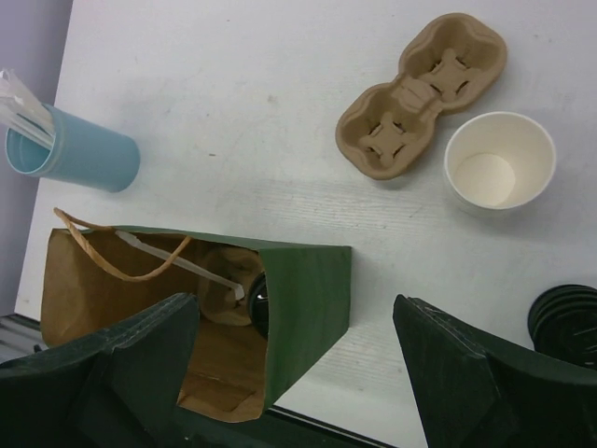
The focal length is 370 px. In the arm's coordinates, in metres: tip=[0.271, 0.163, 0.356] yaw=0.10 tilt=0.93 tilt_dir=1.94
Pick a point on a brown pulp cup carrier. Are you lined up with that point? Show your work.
Brown pulp cup carrier: at (454, 60)
Where the gripper would land if it went straight down: (383, 241)
Gap right in the image ≈ 0.088 m
Gap up in the image ≈ 0.228 m
Image right, in the arm's axes = (cos(yaw), sin(yaw)) = (cos(0.10), sin(0.10)) = (0.995, 0.100)
Image up, in the arm's axes = (-sin(yaw), cos(yaw)) = (-0.100, 0.995)
Move = gap right × image right + gap up × image up = 0.088 × (0.995, 0.100) + 0.228 × (-0.100, 0.995) = (0.065, 0.236) m
Goal = tip + move = (0.271, 0.163) + (0.065, 0.236) = (0.336, 0.399) m
Distance to move = √(0.065² + 0.236²) = 0.245 m
Lined up (within 0.02 m)? 0.245 ≥ 0.02, so no
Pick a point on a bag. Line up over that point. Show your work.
Bag: at (241, 371)
Where the gripper would land if it went straight down: (383, 241)
Gap right in the image ≈ -0.109 m
Gap up in the image ≈ -0.117 m
Image right, in the arm's axes = (cos(yaw), sin(yaw)) = (cos(0.10), sin(0.10)) = (0.995, 0.100)
Image up, in the arm's axes = (-sin(yaw), cos(yaw)) = (-0.100, 0.995)
Move = gap right × image right + gap up × image up = -0.109 × (0.995, 0.100) + (-0.117) × (-0.100, 0.995) = (-0.097, -0.127) m
Goal = tip + move = (0.271, 0.163) + (-0.097, -0.127) = (0.174, 0.036) m
Distance to move = √((-0.097)² + (-0.127)²) = 0.160 m
Lined up before the move (within 0.02 m)? 0.160 ≥ 0.02, so no
